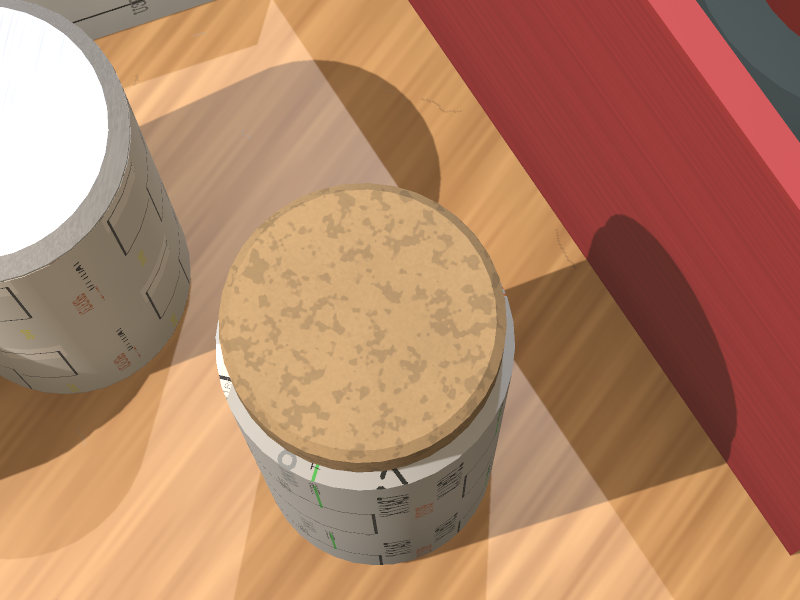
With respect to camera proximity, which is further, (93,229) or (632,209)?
(632,209)

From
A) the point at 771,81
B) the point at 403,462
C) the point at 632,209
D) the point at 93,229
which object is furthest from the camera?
the point at 771,81

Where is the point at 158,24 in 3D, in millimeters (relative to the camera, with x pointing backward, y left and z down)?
(-552, 69, -79)

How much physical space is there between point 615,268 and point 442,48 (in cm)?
8.6

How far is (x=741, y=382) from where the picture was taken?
0.46m

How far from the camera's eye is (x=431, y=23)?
542mm

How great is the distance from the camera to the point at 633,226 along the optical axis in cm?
46.9

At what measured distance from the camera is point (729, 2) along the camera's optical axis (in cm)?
49.6

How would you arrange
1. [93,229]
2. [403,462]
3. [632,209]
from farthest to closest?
1. [632,209]
2. [93,229]
3. [403,462]

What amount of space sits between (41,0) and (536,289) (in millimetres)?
155

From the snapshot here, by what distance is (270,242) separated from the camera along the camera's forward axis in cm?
37.7

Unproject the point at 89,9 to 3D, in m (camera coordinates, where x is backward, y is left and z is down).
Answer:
(-0.531, 0.085, -0.080)

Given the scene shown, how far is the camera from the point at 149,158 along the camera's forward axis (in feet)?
1.49

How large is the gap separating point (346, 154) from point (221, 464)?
9.4 cm

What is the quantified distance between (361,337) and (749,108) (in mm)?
85

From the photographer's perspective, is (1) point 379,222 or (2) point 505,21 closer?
(1) point 379,222

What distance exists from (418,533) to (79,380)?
105mm

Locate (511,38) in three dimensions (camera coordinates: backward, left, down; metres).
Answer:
(-0.474, -0.027, -0.064)

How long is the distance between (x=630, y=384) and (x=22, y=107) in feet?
0.63

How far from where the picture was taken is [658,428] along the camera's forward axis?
520 mm

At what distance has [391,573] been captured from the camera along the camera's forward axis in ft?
1.68

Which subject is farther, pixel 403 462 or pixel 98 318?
pixel 98 318

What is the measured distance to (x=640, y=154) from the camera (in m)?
0.43
